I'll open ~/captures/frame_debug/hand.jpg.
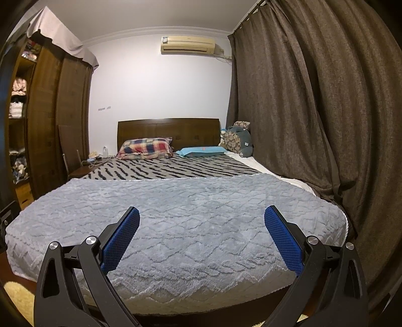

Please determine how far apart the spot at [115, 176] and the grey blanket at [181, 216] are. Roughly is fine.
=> 0.8m
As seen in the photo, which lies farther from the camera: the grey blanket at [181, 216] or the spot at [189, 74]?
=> the spot at [189, 74]
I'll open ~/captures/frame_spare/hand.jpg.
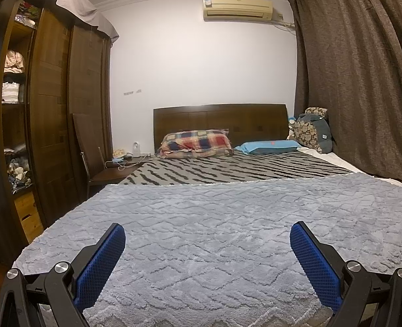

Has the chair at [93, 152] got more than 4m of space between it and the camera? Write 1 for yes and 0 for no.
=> 0
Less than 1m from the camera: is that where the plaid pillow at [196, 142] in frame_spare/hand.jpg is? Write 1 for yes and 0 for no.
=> 0
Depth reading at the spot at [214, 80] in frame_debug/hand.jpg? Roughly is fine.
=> 2.1m
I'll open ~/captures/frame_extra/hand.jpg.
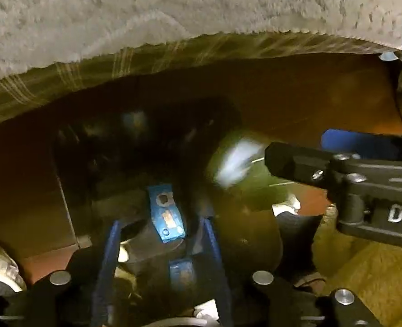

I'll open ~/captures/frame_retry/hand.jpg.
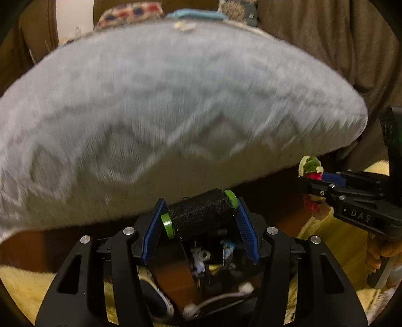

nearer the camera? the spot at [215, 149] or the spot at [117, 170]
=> the spot at [117, 170]
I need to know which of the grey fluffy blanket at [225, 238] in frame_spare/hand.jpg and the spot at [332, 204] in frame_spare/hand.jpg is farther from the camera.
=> the spot at [332, 204] in frame_spare/hand.jpg
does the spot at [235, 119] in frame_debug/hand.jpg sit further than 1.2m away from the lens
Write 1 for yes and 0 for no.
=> 1
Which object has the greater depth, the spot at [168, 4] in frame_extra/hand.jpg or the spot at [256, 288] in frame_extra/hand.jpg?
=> the spot at [168, 4] in frame_extra/hand.jpg
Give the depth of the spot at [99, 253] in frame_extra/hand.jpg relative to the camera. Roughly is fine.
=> 0.1m
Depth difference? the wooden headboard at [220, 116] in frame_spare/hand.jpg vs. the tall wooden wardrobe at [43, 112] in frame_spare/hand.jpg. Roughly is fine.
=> 1.0m
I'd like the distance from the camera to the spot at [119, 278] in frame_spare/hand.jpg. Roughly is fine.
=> 0.3m
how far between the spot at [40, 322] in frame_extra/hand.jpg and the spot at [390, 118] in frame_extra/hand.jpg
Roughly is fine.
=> 1.2m
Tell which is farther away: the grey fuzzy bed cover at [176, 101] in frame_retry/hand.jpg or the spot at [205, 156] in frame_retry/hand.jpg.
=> the spot at [205, 156] in frame_retry/hand.jpg
